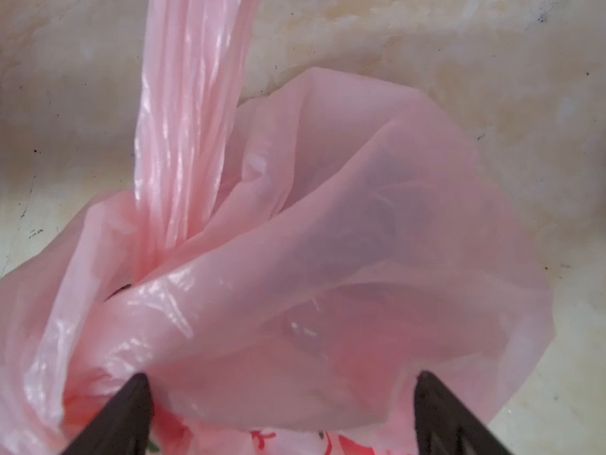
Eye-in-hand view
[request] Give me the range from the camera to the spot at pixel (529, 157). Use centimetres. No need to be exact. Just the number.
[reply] 22
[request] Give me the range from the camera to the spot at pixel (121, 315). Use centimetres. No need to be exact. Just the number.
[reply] 9
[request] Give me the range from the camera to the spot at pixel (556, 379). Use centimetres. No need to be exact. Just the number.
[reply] 21
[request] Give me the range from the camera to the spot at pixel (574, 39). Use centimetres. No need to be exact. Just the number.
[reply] 22
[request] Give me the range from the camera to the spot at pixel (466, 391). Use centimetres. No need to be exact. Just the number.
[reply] 18
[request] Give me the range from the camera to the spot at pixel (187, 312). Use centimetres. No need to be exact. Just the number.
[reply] 10
